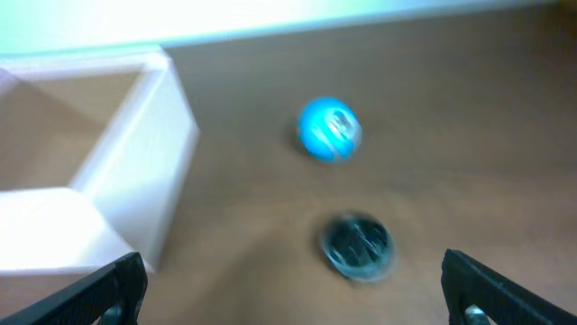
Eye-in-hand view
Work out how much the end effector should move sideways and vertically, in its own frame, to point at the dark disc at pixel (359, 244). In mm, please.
Right: 54 mm, then down: 76 mm
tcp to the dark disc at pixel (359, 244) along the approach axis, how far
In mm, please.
102 mm
